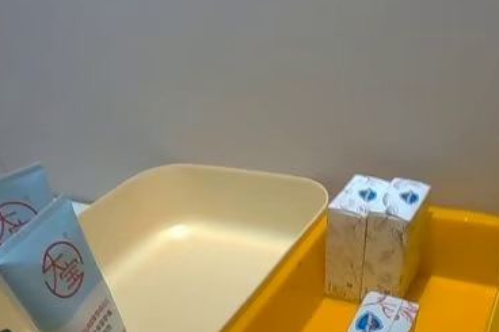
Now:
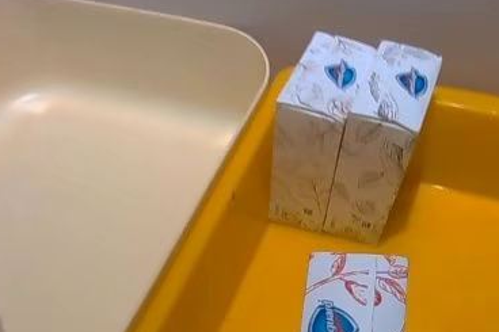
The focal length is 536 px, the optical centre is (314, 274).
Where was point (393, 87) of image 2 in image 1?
[397, 199]
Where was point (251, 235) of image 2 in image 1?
[310, 297]
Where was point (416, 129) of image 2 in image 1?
[408, 219]
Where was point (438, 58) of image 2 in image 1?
[428, 186]
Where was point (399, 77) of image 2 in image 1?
[401, 195]
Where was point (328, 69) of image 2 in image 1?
[360, 192]
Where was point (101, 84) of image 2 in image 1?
[222, 219]
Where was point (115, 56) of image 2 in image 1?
[234, 200]
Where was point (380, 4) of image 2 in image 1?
[395, 160]
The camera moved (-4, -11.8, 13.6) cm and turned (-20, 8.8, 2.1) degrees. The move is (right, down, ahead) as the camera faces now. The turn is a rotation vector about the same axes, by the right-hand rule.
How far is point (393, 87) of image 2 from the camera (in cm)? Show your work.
Match in image 1: (397, 199)
Lens distortion: small
Without the rotation = (397, 199) rotated by (20, -8.8, -2.1) degrees = (311, -10)
Shift in y = -10 - 87 = -97 px
Pixels from centre = -10 - 274 = -284 px
Depth = (focal length × move down - pixels from centre × move ahead) / shift = (536 × (-11.8) - (-284) × 13.6) / (-97) = (-6324.8 - (-3862.4)) / (-97) = -2462.4 / (-97) = 25.4 cm
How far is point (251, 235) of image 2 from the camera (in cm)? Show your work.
Match in image 1: (310, 297)
Lens distortion: small
Without the rotation = (310, 297) rotated by (20, -8.8, -2.1) degrees = (221, 105)
Shift in y = 105 - 235 = -130 px
Pixels from centre = 105 - 274 = -169 px
Depth = (focal length × move down - pixels from centre × move ahead) / shift = (536 × (-11.8) - (-169) × 13.6) / (-130) = (-6324.8 - (-2298.4)) / (-130) = -4026.4 / (-130) = 31.0 cm
